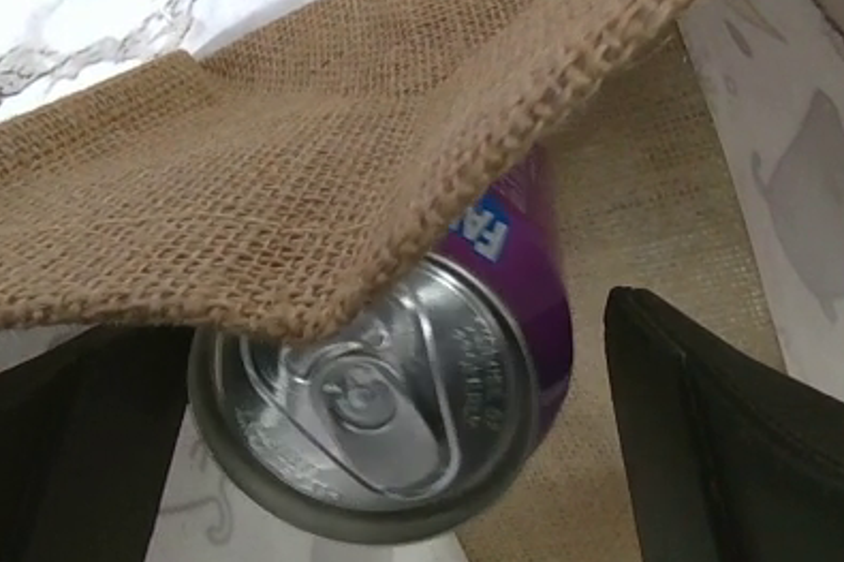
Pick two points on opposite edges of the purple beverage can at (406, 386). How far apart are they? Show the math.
True size ~ 5.5 cm
Endpoints: (233, 480), (565, 300)
Apparent size = sqrt((565 - 233)**2 + (480 - 300)**2) = 378 px
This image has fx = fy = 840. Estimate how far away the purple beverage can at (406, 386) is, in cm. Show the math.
Distance from the camera = focal length * true size / apparent size = 840 * 5.5 / 378 = 12.2 cm
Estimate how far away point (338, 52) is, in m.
0.211
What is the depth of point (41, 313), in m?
0.078
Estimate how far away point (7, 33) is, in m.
0.241
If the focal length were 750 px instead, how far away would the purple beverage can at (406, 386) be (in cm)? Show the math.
Distance from the camera = focal length * true size / apparent size = 750 * 5.5 / 378 = 10.9 cm
